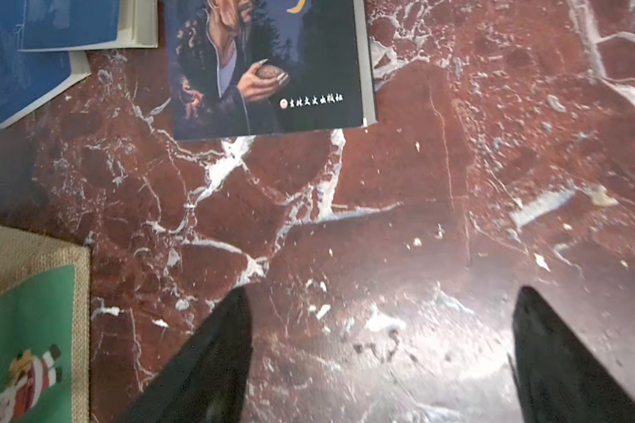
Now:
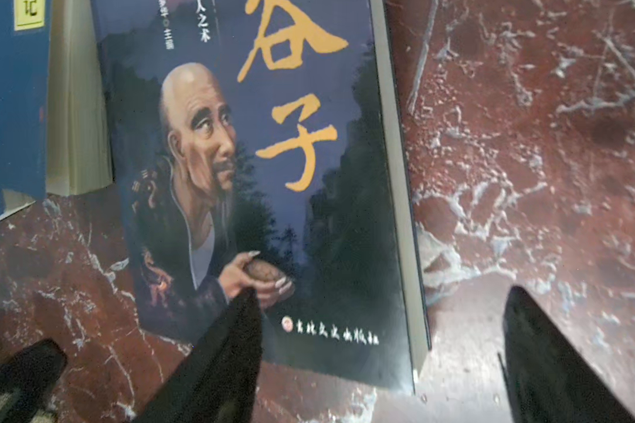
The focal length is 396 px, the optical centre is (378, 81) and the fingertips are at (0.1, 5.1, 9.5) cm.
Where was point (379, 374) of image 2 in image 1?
[345, 119]
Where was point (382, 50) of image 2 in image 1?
out of view
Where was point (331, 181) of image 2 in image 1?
[316, 2]
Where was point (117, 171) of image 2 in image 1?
[164, 29]
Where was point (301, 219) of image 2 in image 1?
[296, 31]
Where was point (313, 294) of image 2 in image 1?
[302, 79]
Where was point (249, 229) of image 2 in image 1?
[261, 45]
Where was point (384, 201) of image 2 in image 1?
[348, 8]
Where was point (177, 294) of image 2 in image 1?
[206, 105]
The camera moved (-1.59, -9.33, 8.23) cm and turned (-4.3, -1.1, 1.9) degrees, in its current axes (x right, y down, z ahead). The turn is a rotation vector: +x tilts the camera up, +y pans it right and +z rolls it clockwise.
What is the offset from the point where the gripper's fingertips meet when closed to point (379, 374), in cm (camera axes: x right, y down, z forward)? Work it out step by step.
In image 1: (345, 119)
Lens distortion: small
With the camera's turn undone = (345, 119) rotated by (4.3, 1.1, -1.9) degrees = (354, 90)
Disparity in y = 90 - 374 = -284 px
Pixels from centre = 90 - 81 = 9 px
Depth = (focal length * move down - pixels from centre * move ahead) / disparity = (396 * (-9.33) - 9 * 8.23) / (-284) = (-3694.68 - 74.07) / (-284) = -3768.75 / (-284) = 13.3 cm
Right of the camera ≈ 0.0 cm
Down from the camera ≈ 9.2 cm
Offset = (right, down, depth) - fingertips = (0.0, 9.2, 13.3) - (0.1, 5.1, 9.5) = (-0.1, 4.1, 3.8) cm
Between the fingers? no
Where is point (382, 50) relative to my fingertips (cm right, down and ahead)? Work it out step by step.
In image 1: out of view, so can't triangulate
Estimated depth ≈ 13.9 cm
Right of the camera = (x - centre x) * depth / focal length = (382 - 378) * 13.9 / 396 = 0.1 cm
Down from the camera = (y - centre y) * depth / focal length = (50 - 81) * 13.9 / 396 = -1.1 cm
Offset = (right, down, depth) - fingertips = (0.1, -1.1, 13.9) - (0.1, 5.1, 9.5) = (0.0, -6.2, 4.4) cm
Between the fingers? no
